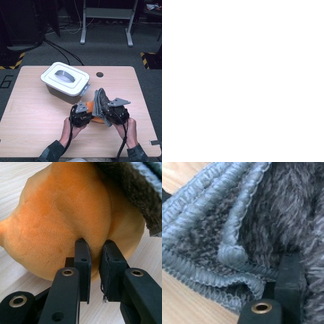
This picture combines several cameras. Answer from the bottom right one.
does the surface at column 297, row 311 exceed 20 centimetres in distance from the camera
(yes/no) No.
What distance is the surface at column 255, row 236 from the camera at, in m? The estimated depth of the surface at column 255, row 236 from the camera is 0.093 metres.
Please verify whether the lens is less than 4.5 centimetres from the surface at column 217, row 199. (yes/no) No.
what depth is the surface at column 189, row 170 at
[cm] Relative to the camera, the surface at column 189, row 170 sits at a depth of 32.7 centimetres.
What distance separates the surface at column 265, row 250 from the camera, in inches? The distance from the camera to the surface at column 265, row 250 is 3.7 inches.
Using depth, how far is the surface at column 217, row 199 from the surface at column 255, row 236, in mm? A string stretched from the surface at column 217, row 199 to the surface at column 255, row 236 would measure 18 millimetres.
